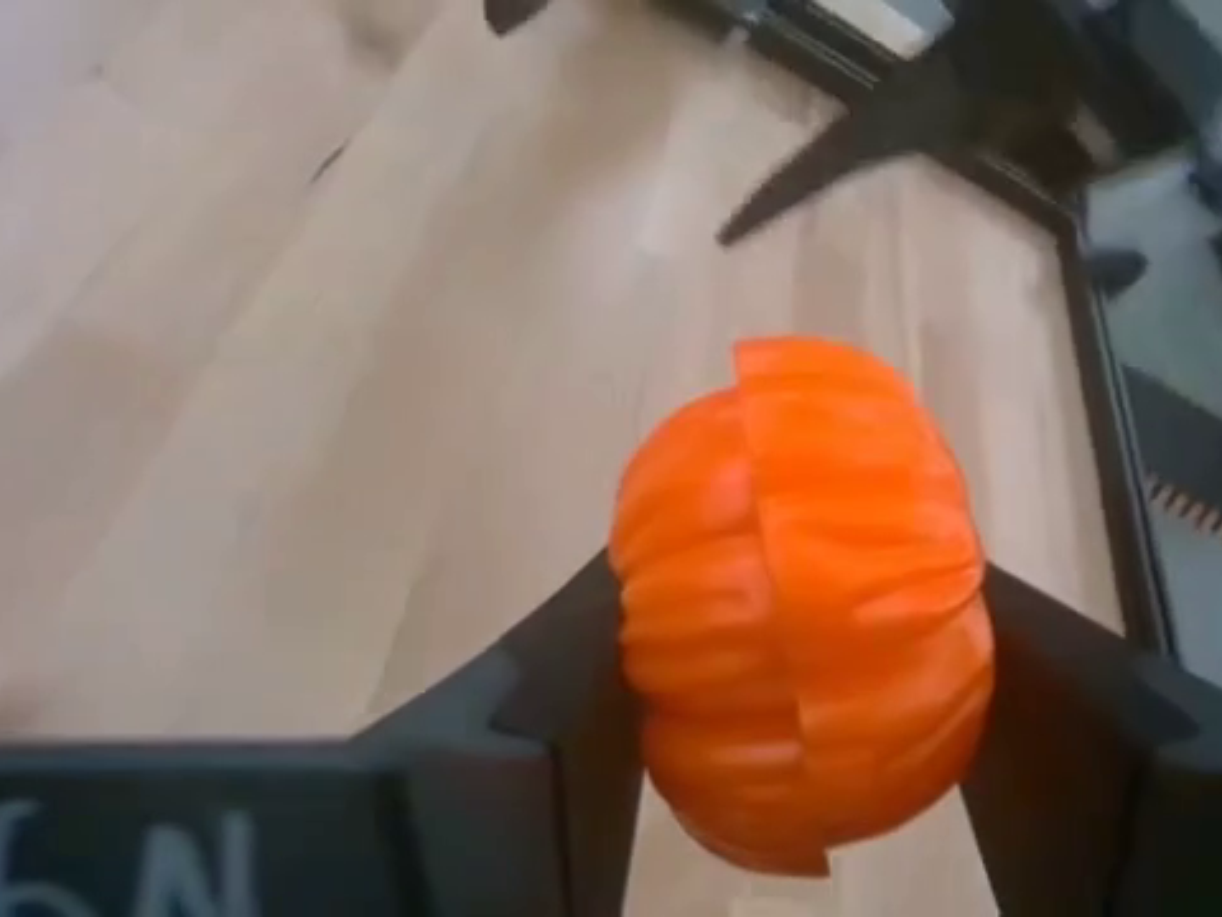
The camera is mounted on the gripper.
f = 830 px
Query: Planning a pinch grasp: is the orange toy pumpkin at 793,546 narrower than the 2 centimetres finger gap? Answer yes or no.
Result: no
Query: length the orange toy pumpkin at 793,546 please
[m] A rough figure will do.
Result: Around 0.06 metres long.
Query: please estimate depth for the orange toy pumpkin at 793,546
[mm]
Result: It's about 82 millimetres away.
